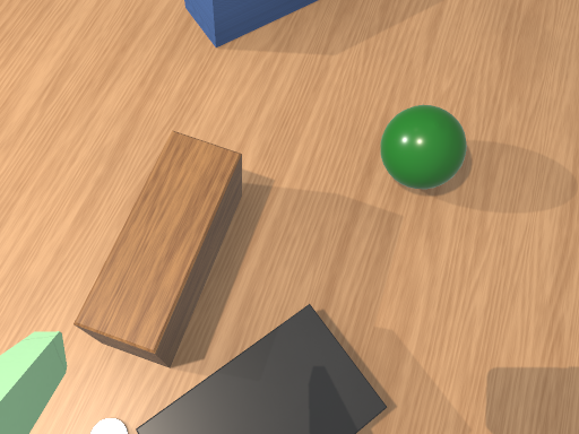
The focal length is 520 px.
What's the depth of the box at column 278, row 389 in this frame?
a. 285 mm
b. 528 mm
Answer: a
Let me know how far beyond the block at column 165, row 251 the ball at column 423, row 147 sits along the viewing direction.
a. 48 mm
b. 149 mm
c. 85 mm
Answer: a
Judging from the image, how far is the point at column 550, row 237 from the block at column 165, row 251?
a. 265 mm
b. 150 mm
c. 830 mm
d. 469 mm
Answer: a
Which is the more faraway one, the point at column 149, row 162 or the point at column 161, row 408?
a. the point at column 149, row 162
b. the point at column 161, row 408
Answer: a
Depth reading at the point at column 249, row 295?
a. 94 mm
b. 335 mm
c. 50 mm
d. 178 mm
Answer: b
Camera distance of the point at column 372, row 74?
a. 635 mm
b. 413 mm
c. 174 mm
d. 268 mm
Answer: b
depth of the point at column 550, row 237
a. 369 mm
b. 169 mm
Answer: a
